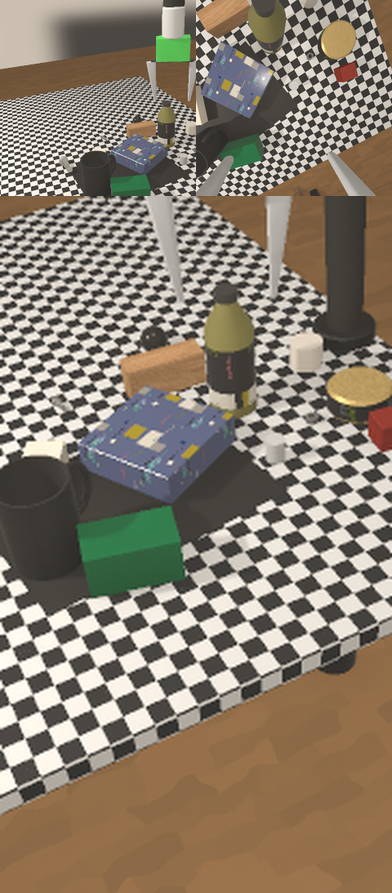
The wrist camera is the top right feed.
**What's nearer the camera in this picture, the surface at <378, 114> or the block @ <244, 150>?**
The block @ <244, 150> is closer.

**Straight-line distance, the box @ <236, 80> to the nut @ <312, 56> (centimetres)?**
20.9 centimetres or so.

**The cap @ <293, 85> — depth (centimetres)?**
Roughly 31.3 centimetres.

